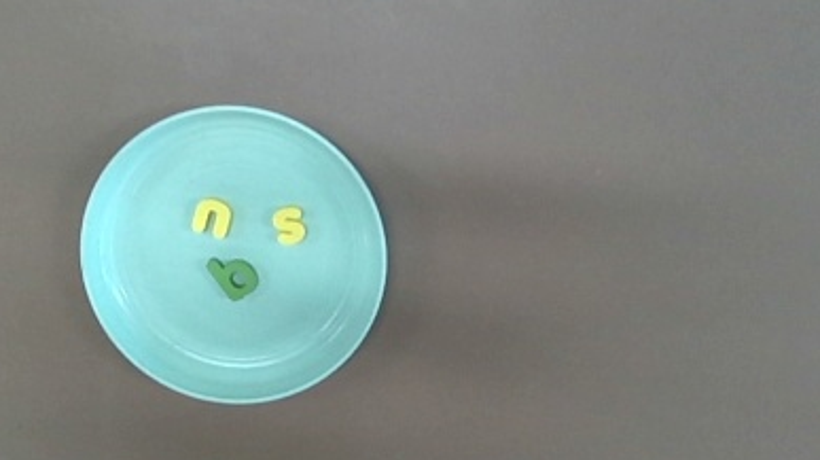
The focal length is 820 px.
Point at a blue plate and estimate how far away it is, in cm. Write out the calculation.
Location: (234, 251)
Edge pixels: (81, 254), (384, 254)
Size in pixels = 384 - 81 = 303 px
Physical size ~ 19.7 cm
Distance = focal length * physical size / size in pixels = 820 * 19.7 / 303 = 53.3 cm
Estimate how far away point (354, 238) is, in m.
0.535
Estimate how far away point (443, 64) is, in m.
0.518
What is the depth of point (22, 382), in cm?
58.3
